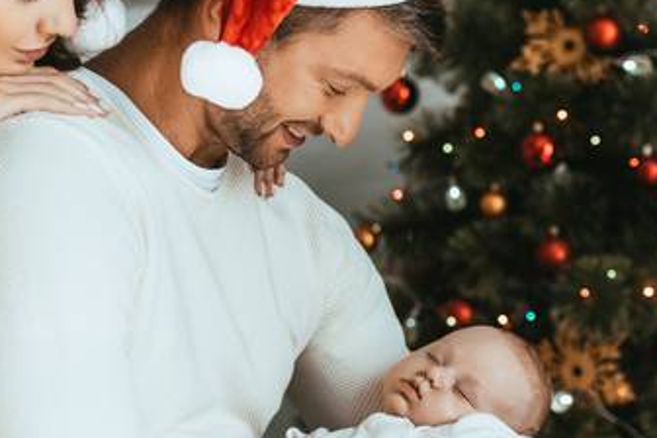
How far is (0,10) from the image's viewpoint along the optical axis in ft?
5.54

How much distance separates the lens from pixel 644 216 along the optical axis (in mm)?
2381

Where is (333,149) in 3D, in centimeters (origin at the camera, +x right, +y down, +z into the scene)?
(1, -12, 297)

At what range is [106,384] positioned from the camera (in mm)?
1577

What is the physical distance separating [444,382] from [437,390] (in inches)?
0.6

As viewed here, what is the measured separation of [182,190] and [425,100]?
1.19 meters

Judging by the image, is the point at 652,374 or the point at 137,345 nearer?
the point at 137,345

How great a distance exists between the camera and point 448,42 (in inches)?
96.2

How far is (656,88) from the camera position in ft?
7.65

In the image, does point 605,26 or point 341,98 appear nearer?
point 341,98

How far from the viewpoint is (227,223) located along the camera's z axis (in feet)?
6.28

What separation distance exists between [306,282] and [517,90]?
536 mm

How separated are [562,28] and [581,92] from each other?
3.8 inches

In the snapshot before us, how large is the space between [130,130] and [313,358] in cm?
44

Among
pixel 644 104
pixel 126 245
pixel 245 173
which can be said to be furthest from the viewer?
pixel 644 104

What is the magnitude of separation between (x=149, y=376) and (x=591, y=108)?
2.94 ft

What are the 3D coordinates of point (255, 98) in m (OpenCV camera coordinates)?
(-0.08, -0.13, 1.77)

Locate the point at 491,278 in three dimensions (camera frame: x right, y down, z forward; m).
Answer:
(0.23, 0.08, 2.41)

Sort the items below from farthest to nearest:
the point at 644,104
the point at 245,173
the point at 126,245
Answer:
the point at 644,104 > the point at 245,173 > the point at 126,245

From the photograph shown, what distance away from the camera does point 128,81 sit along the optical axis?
1.87 m

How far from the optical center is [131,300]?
168 cm

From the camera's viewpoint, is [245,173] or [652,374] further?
[652,374]

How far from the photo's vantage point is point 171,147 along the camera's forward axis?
1843mm
